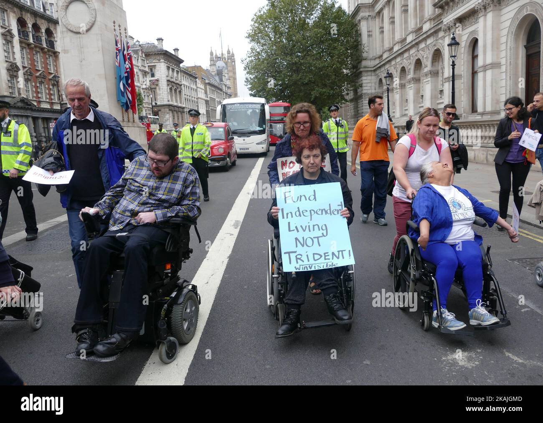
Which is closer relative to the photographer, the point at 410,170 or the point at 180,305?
the point at 180,305

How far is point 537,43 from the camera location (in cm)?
1806

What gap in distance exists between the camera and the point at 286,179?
4.02 m

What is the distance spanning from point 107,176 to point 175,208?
1.06 metres

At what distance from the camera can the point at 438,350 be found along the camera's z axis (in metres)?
3.36

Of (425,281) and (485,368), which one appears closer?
(485,368)

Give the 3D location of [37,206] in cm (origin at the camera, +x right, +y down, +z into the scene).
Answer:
(-568, -11, 1120)

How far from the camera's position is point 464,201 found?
3.89 m

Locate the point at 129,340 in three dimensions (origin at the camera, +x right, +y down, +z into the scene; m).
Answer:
(-0.92, 0.83, 2.99)

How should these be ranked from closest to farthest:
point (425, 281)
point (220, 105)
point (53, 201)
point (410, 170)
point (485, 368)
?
point (485, 368), point (425, 281), point (410, 170), point (53, 201), point (220, 105)

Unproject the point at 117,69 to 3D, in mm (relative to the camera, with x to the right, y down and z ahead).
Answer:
(-5343, -4915, 16031)

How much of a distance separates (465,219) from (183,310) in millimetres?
2383

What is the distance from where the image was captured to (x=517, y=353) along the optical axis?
128 inches

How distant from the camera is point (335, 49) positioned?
4853 centimetres

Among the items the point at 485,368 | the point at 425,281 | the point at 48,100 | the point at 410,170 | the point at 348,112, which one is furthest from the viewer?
the point at 348,112

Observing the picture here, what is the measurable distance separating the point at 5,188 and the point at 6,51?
48.2 metres

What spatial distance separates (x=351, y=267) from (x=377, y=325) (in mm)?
578

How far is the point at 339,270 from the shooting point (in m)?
3.78

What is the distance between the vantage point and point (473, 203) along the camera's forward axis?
13.1 ft

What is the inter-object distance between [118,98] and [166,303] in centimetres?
1437

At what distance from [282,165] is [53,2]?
69239 mm

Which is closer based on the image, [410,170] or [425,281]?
[425,281]
